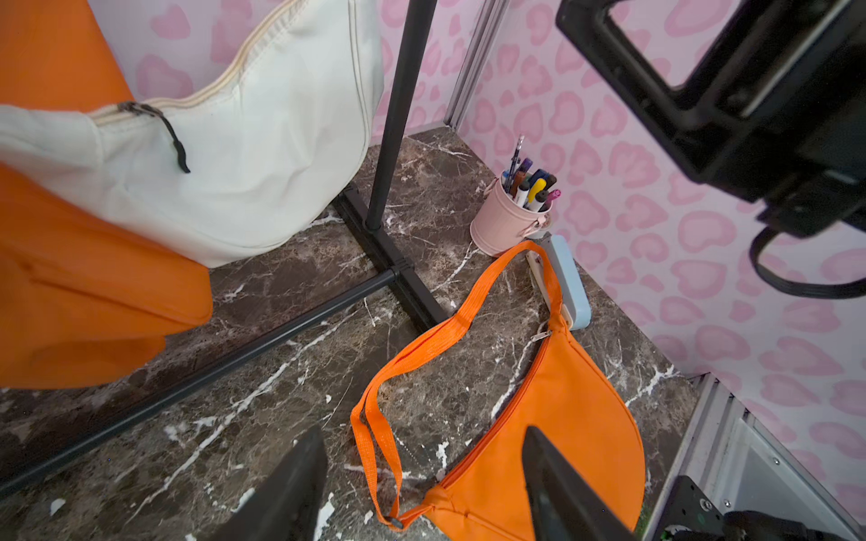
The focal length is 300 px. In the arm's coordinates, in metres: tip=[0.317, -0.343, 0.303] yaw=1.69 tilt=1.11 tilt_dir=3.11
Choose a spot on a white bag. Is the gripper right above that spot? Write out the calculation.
White bag: at (275, 128)
Going straight down, the gripper lands at: (345, 483)
Gap right in the image ~ -0.107 m
Gap up in the image ~ 0.223 m
Image right, in the arm's axes = (cos(yaw), sin(yaw)) = (cos(1.69), sin(1.69)) = (-0.119, 0.993)
Image up, in the arm's axes = (-sin(yaw), cos(yaw)) = (-0.993, -0.119)
Move = gap right * image right + gap up * image up = -0.107 * (-0.119, 0.993) + 0.223 * (-0.993, -0.119) = (-0.209, -0.133) m
New position = tip + move = (0.317, -0.343) + (-0.209, -0.133) = (0.108, -0.476) m
Length of the move = sqrt((-0.209)**2 + (-0.133)**2) = 0.248 m
Lined up (within 0.02 m)? 0.248 >= 0.02, so no
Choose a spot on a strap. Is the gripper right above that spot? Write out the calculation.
Strap: at (428, 346)
Going straight down, the gripper lands at: (345, 483)
Gap right in the image ~ 0.080 m
Gap up in the image ~ 0.133 m
Image right, in the arm's axes = (cos(yaw), sin(yaw)) = (cos(1.69), sin(1.69)) = (-0.119, 0.993)
Image up, in the arm's axes = (-sin(yaw), cos(yaw)) = (-0.993, -0.119)
Move = gap right * image right + gap up * image up = 0.080 * (-0.119, 0.993) + 0.133 * (-0.993, -0.119) = (-0.142, 0.064) m
New position = tip + move = (0.317, -0.343) + (-0.142, 0.064) = (0.175, -0.279) m
Length of the move = sqrt((-0.142)**2 + 0.064**2) = 0.156 m
Lined up (within 0.02 m)? 0.156 >= 0.02, so no
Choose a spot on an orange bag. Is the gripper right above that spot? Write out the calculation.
Orange bag: at (566, 399)
Going straight down, the gripper lands at: (345, 483)
Gap right in the image ~ 0.279 m
Gap up in the image ~ 0.089 m
Image right, in the arm's axes = (cos(yaw), sin(yaw)) = (cos(1.69), sin(1.69)) = (-0.119, 0.993)
Image up, in the arm's axes = (-sin(yaw), cos(yaw)) = (-0.993, -0.119)
Move = gap right * image right + gap up * image up = 0.279 * (-0.119, 0.993) + 0.089 * (-0.993, -0.119) = (-0.122, 0.266) m
New position = tip + move = (0.317, -0.343) + (-0.122, 0.266) = (0.195, -0.077) m
Length of the move = sqrt((-0.122)**2 + 0.266**2) = 0.293 m
Lined up (within 0.02 m)? 0.293 >= 0.02, so no
